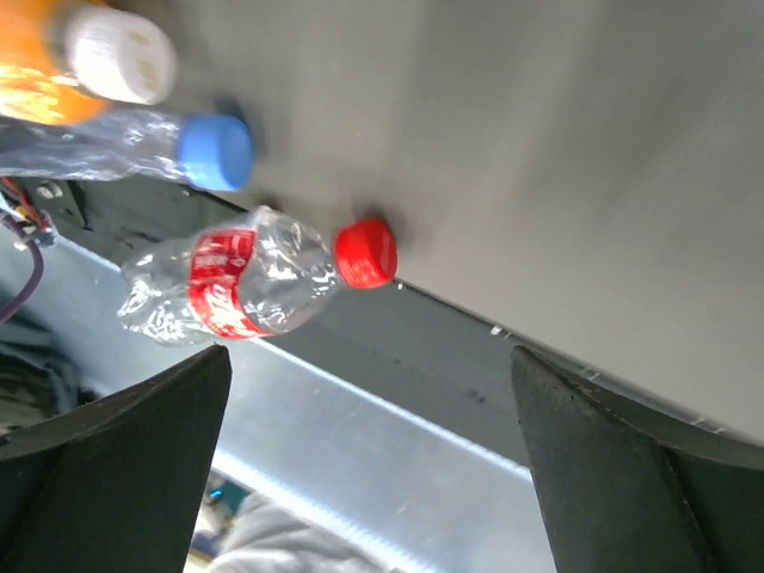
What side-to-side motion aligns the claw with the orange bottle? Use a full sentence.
Seen from the wrist camera, the orange bottle is offset from the fingertips by 10.6 centimeters to the left.

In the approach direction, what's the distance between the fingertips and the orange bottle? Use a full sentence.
Projected onto the approach axis, the distance from the fingertips to the orange bottle comes to 9.0 centimeters.

